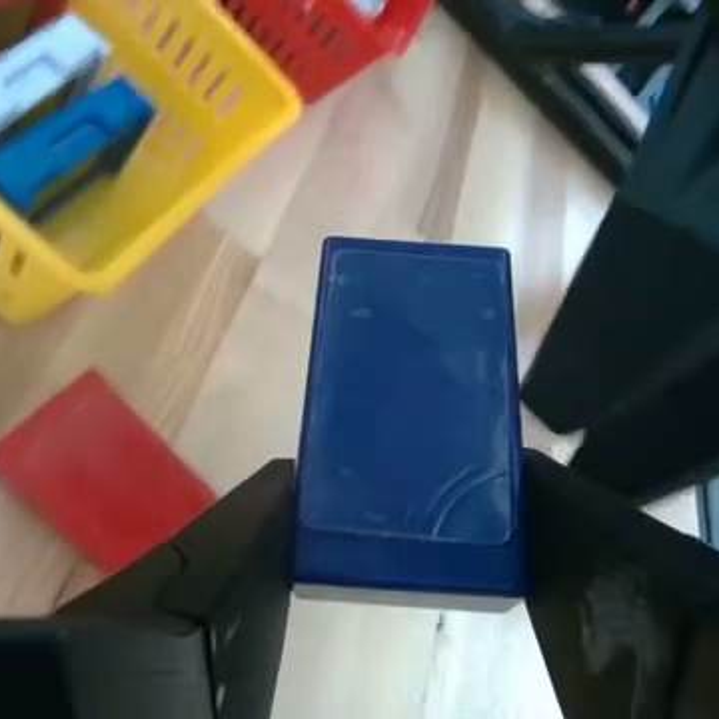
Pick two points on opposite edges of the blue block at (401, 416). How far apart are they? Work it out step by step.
Physical span ≈ 3.4 cm
Edge pixels: (303, 412), (519, 421)
Span in pixels = √((519 − 303)² + (421 − 412)²) = 216 px
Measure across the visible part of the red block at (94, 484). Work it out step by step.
Physical span ≈ 3.6 cm
Edge pixels: (52, 525), (151, 429)
Span in pixels = √((151 − 52)² + (525 − 429)²) = 138 px
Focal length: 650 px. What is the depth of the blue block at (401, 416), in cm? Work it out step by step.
Depth = focal length × physical span / span in pixels = 650 × 3.4 / 216 = 10.2 cm
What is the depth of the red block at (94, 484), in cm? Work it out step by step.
Depth = focal length × physical span / span in pixels = 650 × 3.6 / 138 = 17.0 cm
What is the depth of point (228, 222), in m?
0.251
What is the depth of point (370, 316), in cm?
11.1
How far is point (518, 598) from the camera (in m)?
0.092
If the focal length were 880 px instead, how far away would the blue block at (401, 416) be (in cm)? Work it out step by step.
Depth = focal length × physical span / span in pixels = 880 × 3.4 / 216 = 13.9 cm
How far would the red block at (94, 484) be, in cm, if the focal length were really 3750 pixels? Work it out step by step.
Depth = focal length × physical span / span in pixels = 3750 × 3.6 / 138 = 97.8 cm
